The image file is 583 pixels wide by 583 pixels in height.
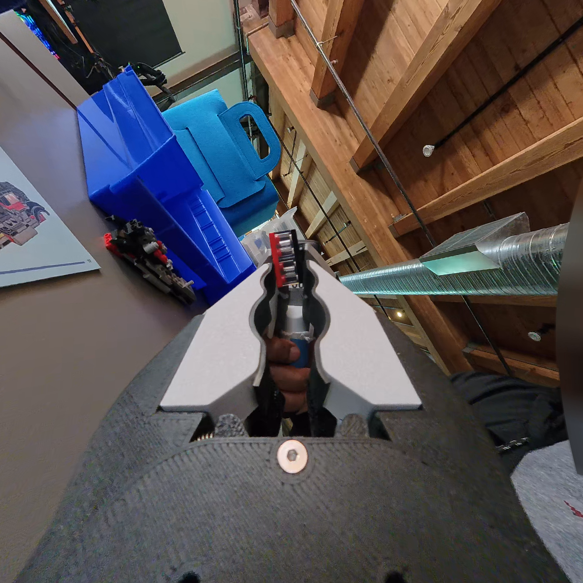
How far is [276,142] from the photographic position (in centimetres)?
61.3

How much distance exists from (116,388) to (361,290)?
192.86 inches

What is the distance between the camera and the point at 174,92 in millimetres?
4218

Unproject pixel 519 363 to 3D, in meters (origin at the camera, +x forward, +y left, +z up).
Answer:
(3.250, -3.028, -0.954)

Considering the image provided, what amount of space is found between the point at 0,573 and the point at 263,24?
226.44 inches

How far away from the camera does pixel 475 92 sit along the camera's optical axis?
2.208 meters

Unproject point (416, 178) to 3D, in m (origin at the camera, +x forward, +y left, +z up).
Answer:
(3.318, -1.695, 1.526)

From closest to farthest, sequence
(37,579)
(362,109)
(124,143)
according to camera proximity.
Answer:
(37,579)
(124,143)
(362,109)

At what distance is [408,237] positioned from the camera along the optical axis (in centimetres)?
399.8

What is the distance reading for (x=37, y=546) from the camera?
0.238 ft

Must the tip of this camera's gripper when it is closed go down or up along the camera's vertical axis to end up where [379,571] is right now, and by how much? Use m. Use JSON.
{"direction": "down", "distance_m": 0.059}

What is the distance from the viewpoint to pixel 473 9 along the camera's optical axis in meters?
1.689

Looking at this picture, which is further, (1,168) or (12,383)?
(1,168)

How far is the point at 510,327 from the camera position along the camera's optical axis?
328.1 cm

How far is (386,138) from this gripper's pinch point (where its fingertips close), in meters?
3.780

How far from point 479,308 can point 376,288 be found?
1.440m

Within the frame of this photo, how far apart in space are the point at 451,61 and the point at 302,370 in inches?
127.65

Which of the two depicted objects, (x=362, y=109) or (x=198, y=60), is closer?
(x=362, y=109)

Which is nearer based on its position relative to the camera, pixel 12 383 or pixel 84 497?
pixel 84 497

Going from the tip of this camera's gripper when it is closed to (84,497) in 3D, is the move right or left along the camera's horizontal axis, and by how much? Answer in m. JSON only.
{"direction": "left", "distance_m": 0.041}

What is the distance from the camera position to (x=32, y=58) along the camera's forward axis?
316 millimetres

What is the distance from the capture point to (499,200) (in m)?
2.520

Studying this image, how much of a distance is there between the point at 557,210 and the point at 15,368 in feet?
10.713

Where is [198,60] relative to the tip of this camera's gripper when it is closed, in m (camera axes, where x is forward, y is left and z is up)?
(3.918, 1.544, 3.827)

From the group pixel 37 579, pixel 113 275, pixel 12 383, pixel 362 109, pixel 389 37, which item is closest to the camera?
pixel 37 579

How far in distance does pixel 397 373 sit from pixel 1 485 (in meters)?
0.123

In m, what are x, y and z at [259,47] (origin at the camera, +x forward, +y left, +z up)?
(3.891, 0.505, 3.881)
